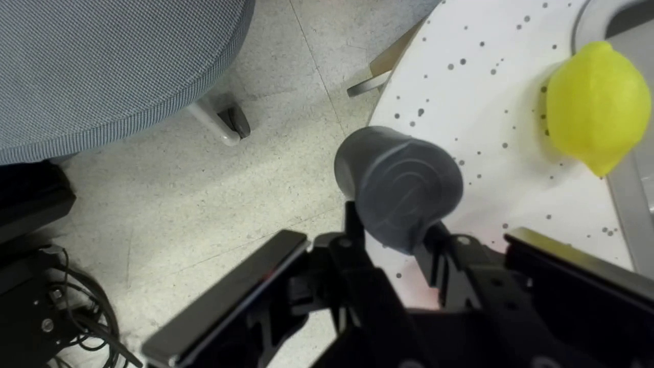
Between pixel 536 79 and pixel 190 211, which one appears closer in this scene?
pixel 536 79

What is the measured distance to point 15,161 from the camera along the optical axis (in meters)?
0.33

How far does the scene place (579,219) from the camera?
0.657 feet

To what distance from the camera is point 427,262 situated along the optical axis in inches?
5.30

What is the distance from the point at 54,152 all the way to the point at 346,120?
0.49 m

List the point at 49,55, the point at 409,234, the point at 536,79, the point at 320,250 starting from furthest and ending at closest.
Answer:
the point at 49,55 → the point at 536,79 → the point at 409,234 → the point at 320,250

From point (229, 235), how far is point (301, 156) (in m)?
0.23

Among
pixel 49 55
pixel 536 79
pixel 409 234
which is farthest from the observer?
pixel 49 55

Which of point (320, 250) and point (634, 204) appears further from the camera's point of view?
point (634, 204)

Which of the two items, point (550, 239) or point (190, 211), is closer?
point (550, 239)

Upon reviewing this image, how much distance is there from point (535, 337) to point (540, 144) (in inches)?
5.66

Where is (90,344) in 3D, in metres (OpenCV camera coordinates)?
(-0.534, 0.363, 0.849)

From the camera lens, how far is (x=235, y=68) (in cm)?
70.8

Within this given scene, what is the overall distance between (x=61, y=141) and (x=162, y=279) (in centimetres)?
57.3

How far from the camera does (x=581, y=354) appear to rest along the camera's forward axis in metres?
0.08

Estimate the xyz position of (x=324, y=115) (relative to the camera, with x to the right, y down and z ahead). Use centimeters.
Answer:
(-0.3, -13.4, 72.4)

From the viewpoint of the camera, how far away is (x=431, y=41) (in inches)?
7.13

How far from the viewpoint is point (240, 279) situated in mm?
103

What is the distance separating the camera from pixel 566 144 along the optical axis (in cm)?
17.1

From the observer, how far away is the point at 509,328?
3.09 inches

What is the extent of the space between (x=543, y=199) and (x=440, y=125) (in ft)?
0.23

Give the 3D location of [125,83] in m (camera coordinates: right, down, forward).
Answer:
(-0.160, -0.080, 0.298)

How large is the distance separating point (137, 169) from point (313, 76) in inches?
15.92
